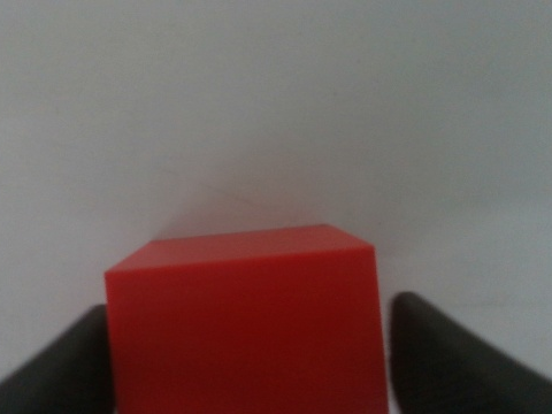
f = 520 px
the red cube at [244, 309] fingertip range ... 2 centimetres.
